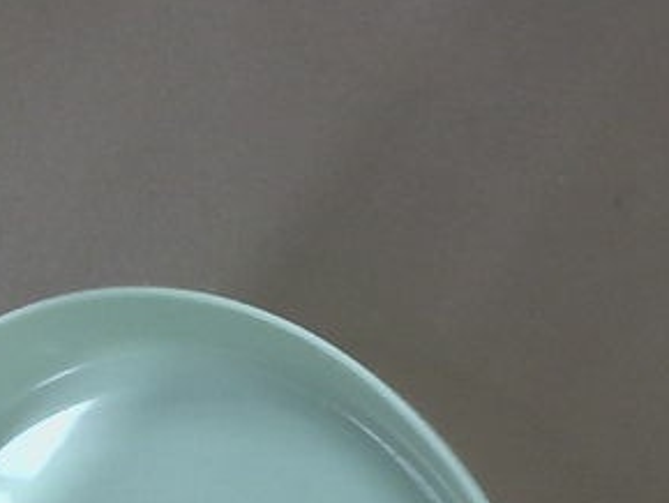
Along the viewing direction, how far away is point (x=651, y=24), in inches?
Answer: 7.9 in.
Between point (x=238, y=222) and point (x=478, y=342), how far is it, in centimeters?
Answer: 6.0 cm.
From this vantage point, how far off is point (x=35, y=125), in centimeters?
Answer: 26.1 cm.
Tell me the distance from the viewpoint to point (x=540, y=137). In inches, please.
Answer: 8.1 in.
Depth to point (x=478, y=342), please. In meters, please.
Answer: 0.203 m.
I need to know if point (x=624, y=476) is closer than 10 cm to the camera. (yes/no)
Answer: No.
